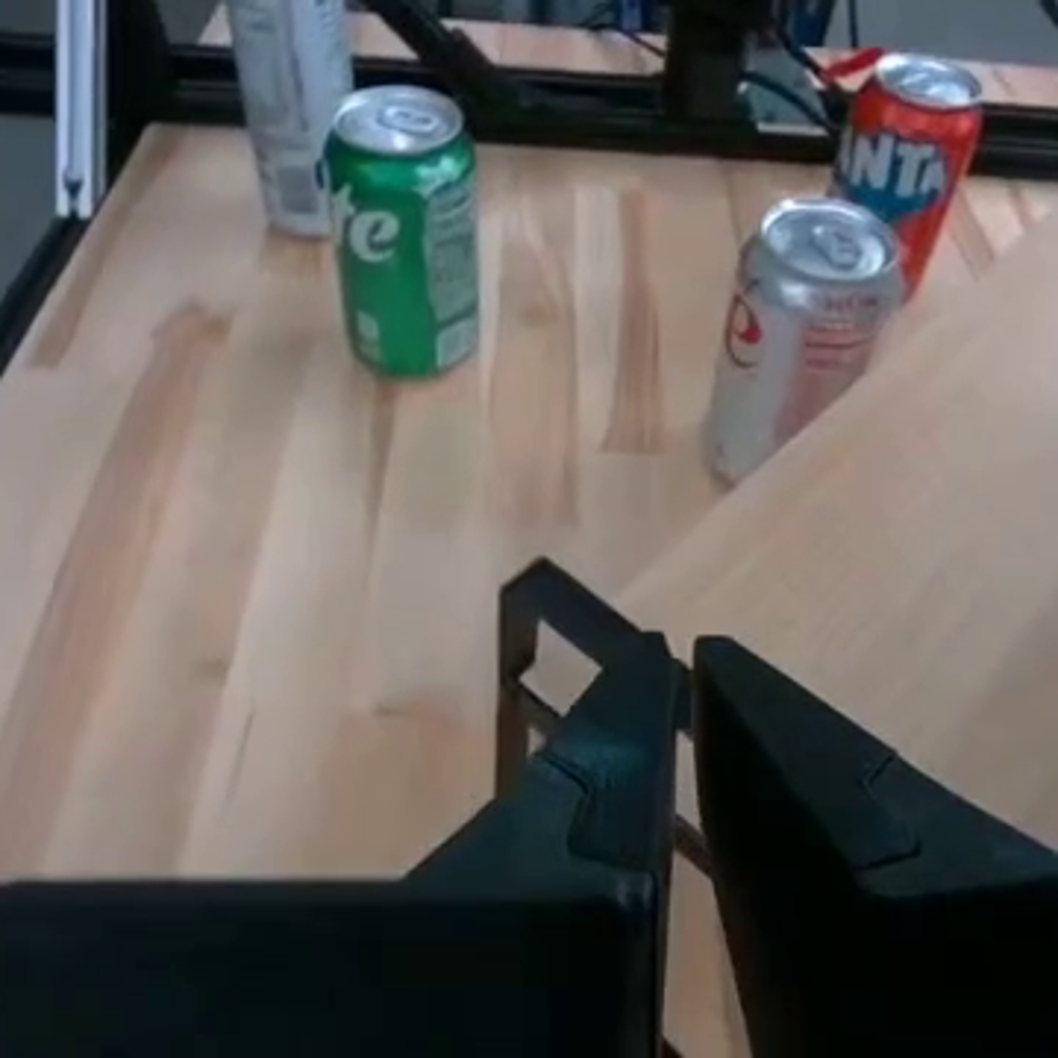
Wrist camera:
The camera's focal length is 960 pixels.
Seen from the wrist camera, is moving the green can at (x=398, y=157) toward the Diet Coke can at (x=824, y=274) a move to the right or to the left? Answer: right
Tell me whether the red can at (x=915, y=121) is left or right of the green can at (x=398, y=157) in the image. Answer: right
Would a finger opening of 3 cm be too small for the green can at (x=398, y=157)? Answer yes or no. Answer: yes
